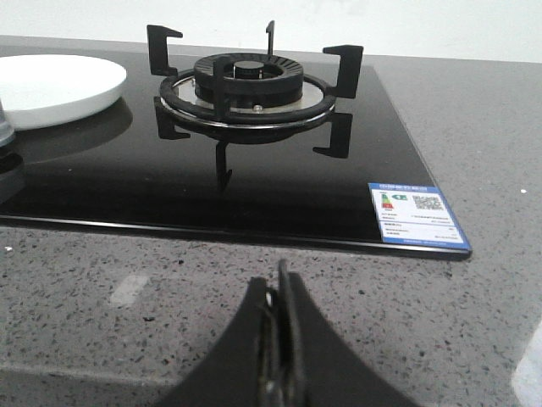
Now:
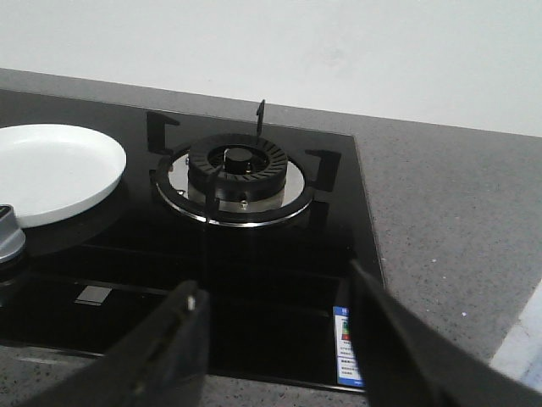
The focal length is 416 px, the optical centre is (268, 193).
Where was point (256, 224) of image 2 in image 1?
[272, 125]
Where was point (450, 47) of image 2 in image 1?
out of view
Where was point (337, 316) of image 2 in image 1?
[374, 190]
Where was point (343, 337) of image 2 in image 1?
[384, 206]
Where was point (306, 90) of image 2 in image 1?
[318, 32]
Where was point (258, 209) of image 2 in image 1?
[274, 111]
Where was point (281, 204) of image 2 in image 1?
[300, 108]
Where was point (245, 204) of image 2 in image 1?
[259, 109]
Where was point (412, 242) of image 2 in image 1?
[451, 139]
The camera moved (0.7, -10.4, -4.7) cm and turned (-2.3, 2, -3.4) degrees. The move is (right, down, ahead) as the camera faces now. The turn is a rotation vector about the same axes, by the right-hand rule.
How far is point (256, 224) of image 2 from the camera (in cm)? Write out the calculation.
Match in image 1: (272, 125)
Lens distortion: small
Without the rotation = (272, 125) rotated by (2.3, -2, 3.4) degrees = (262, 108)
Parallax in y = 108 − 224 = -116 px
Pixels from centre = 108 − 193 = -85 px
Depth = (focal length × move down − pixels from centre × move ahead) ÷ parallax = (416 × (-10.4) − (-85) × (-4.7)) ÷ (-116) = (-4326.4 − 399.5) ÷ (-116) = -4725.9 ÷ (-116) = 40.7 cm
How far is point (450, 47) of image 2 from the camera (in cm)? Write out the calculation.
Match in image 1: out of view, so can't triangulate
Estimated depth ≈ 64.4 cm
